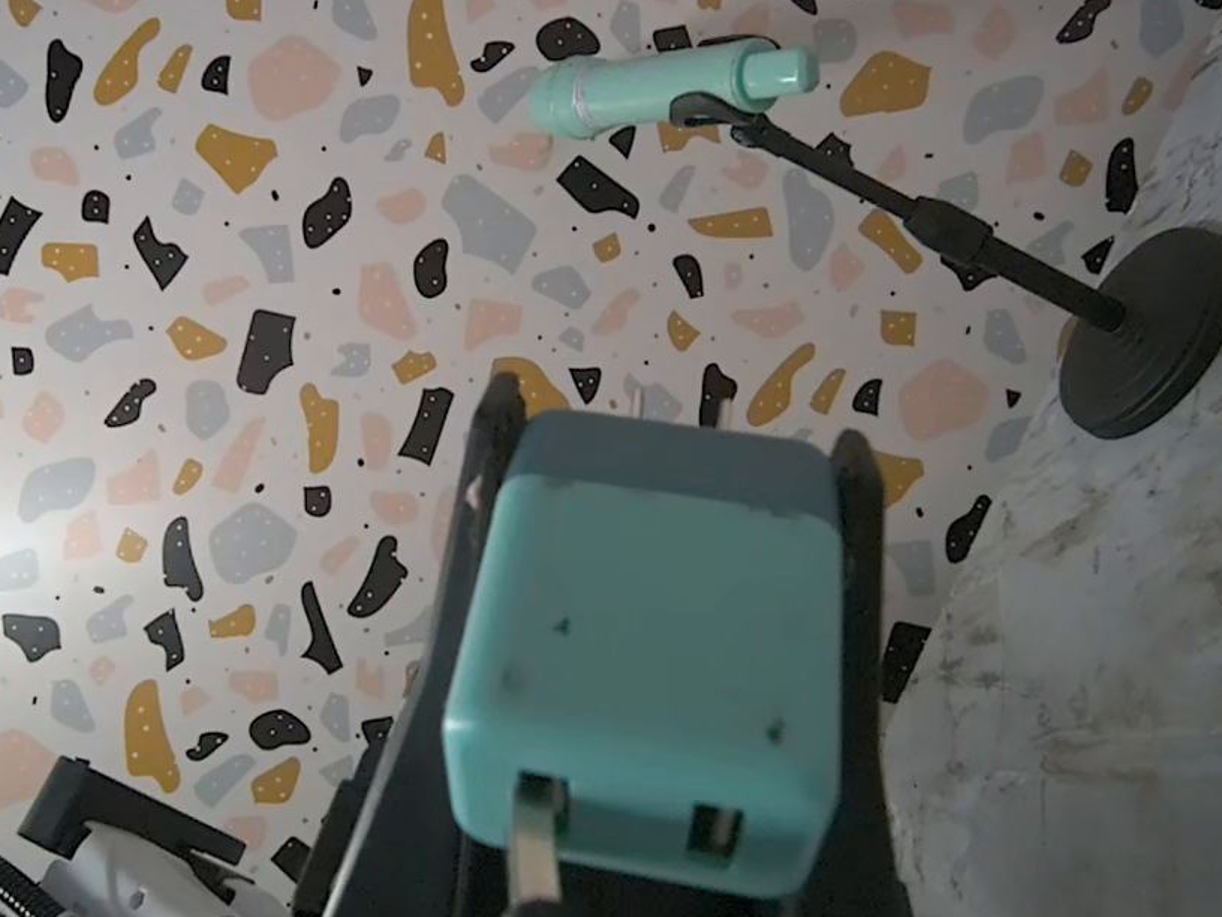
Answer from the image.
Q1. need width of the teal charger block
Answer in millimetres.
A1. 40

